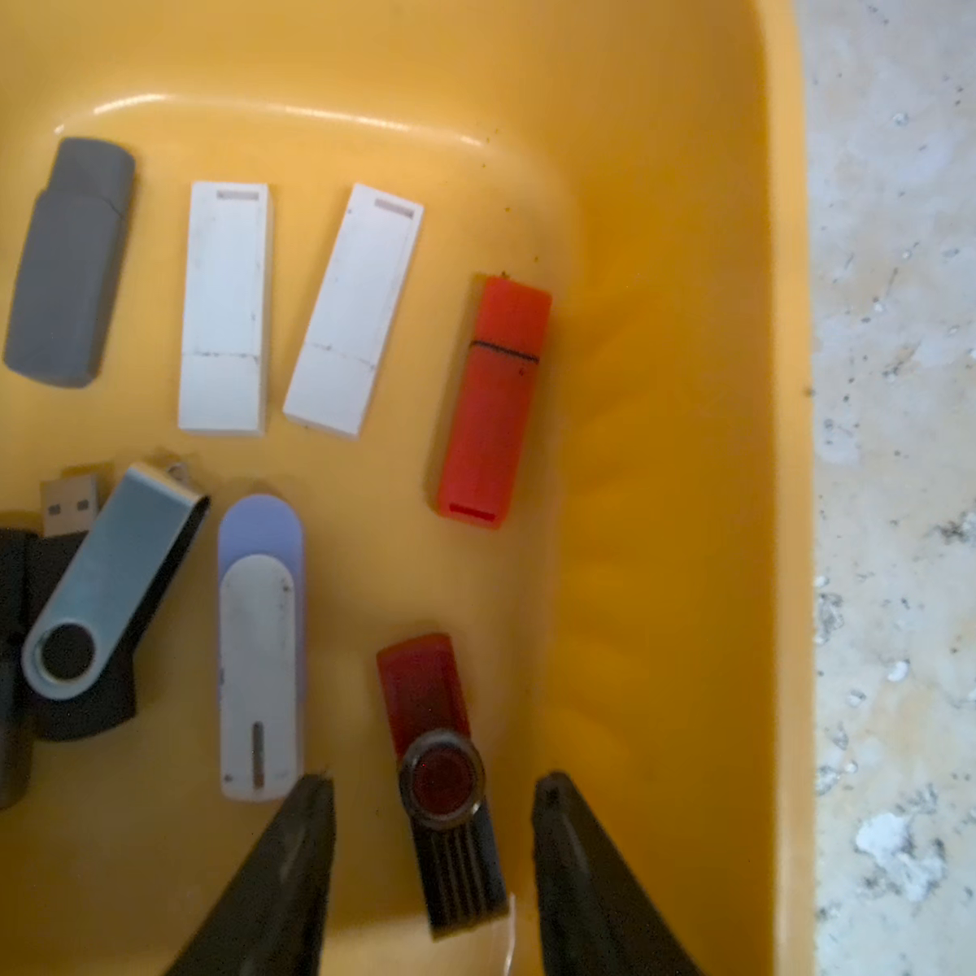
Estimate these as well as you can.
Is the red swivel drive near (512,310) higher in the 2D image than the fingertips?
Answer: yes
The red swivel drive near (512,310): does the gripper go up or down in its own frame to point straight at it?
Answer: up
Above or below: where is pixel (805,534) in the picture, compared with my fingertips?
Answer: above
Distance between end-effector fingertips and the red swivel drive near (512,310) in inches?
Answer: approximately 4.0 inches
